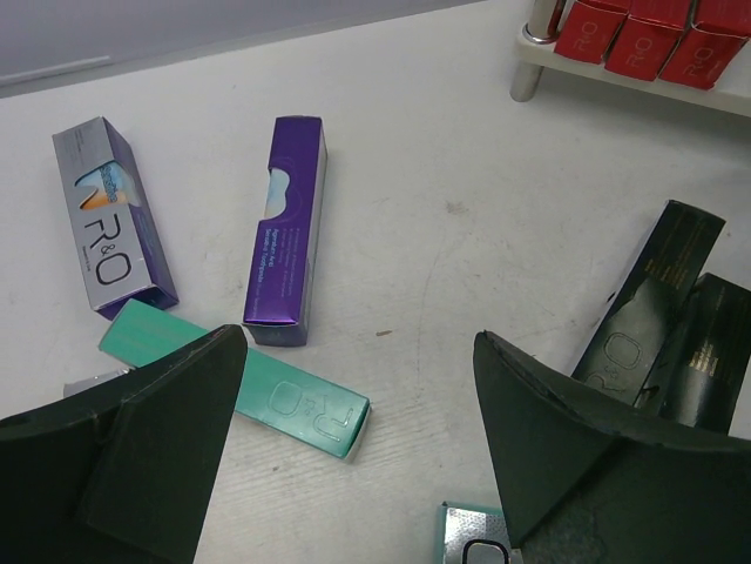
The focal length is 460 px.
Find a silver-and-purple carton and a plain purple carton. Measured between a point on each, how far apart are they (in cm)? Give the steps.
Silver-and-purple carton: at (121, 255), depth: about 34.7 cm
Plain purple carton: at (279, 287), depth: about 32.3 cm
Offset in the image plane: about 12.8 cm
Depth offset = 34.7 - 32.3 = 2.4 cm
Distance = sqrt(offset in the image plane^2 + depth offset^2) = sqrt(12.8^2 + 2.4^2) = 13.0 cm
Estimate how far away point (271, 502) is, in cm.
30.8
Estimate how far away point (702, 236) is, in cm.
32.7
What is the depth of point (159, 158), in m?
0.438
